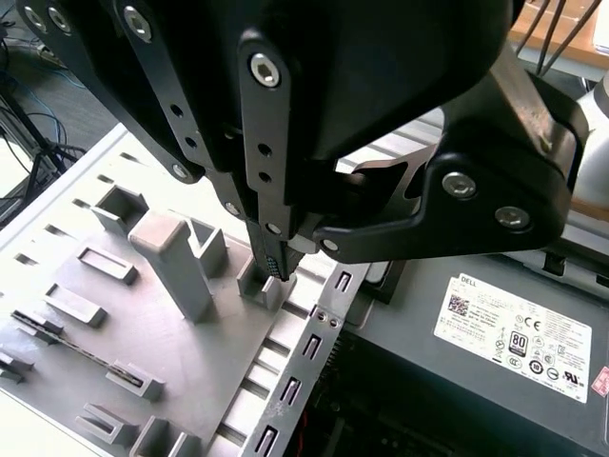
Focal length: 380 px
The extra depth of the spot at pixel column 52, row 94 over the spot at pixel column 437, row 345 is 59.8 inches.
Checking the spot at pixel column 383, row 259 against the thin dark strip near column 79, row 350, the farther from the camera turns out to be the thin dark strip near column 79, row 350.
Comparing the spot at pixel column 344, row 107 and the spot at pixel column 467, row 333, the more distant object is the spot at pixel column 467, row 333.
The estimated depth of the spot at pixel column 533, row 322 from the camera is 7.9 inches.
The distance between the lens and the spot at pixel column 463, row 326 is 7.8 inches.
